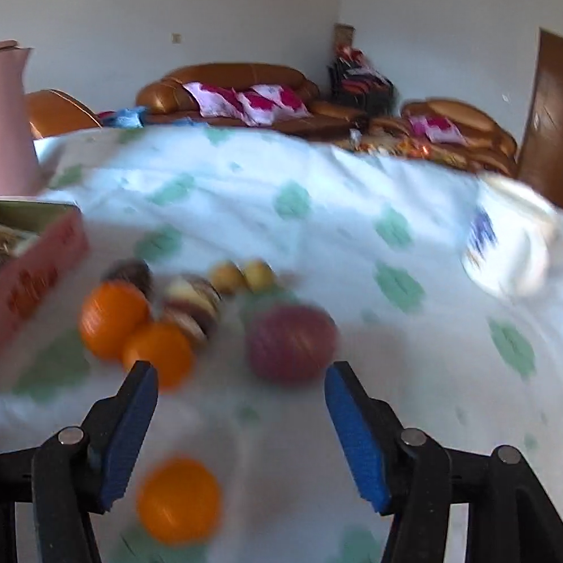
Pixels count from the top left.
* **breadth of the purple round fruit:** 5 cm.
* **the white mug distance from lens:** 24 cm.
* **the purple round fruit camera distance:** 17 cm.
